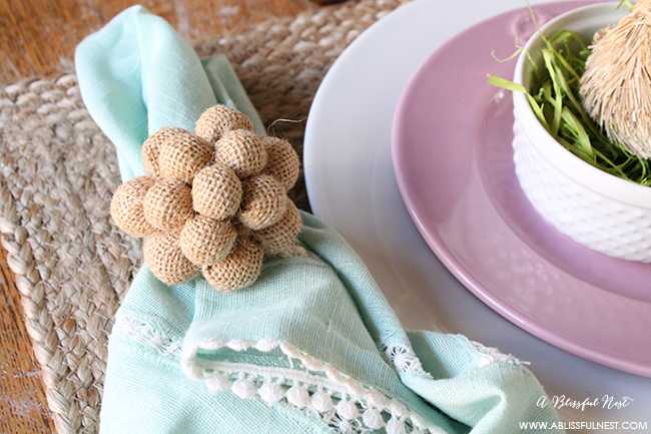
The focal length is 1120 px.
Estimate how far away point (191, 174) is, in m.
0.41
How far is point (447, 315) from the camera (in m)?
0.45
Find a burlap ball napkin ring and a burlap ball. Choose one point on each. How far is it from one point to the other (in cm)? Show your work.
Burlap ball napkin ring: at (211, 201), depth ≈ 39.9 cm
Burlap ball: at (236, 267), depth ≈ 41.3 cm
Gap across the image ≈ 2.5 cm
Depth gap = 41.3 − 39.9 = 1.4 cm
Straight-line distance = √(gap across the image² + depth gap²) = √(2.5² + 1.4²) = 2.9 cm
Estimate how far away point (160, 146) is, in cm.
41.8
